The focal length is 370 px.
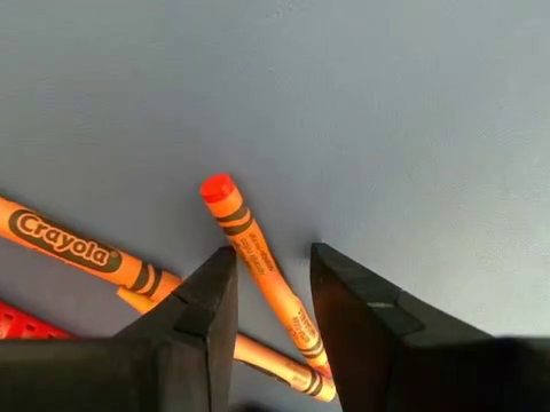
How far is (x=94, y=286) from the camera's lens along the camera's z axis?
102mm

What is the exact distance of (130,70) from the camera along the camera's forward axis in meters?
0.07

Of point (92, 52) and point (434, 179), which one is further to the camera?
point (434, 179)

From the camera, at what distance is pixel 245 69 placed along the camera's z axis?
80mm

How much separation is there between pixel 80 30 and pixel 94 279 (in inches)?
2.57

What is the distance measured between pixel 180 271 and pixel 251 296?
0.02 metres

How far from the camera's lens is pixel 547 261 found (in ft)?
0.42

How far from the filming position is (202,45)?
0.08 meters

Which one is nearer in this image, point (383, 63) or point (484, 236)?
point (383, 63)

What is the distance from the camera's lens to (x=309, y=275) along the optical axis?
0.11m

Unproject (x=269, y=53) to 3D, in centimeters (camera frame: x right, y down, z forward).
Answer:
(-0.1, -3.2, 7.9)

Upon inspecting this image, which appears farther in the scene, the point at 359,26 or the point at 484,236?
the point at 484,236

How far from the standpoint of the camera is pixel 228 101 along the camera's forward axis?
0.271ft

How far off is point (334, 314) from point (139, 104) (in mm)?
64

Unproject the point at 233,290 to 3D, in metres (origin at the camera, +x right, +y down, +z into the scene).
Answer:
(-0.010, 0.020, 0.087)

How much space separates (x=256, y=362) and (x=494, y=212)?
0.284ft

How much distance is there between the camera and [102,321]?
110 mm
